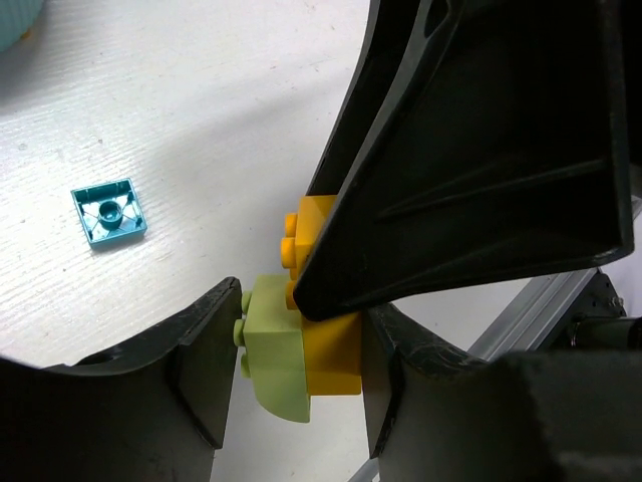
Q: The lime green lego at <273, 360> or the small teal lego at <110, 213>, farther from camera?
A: the small teal lego
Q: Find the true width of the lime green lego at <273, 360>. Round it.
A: 2 cm
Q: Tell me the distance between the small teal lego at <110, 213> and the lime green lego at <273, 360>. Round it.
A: 16 cm
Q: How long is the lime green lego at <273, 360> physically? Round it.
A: 5 cm
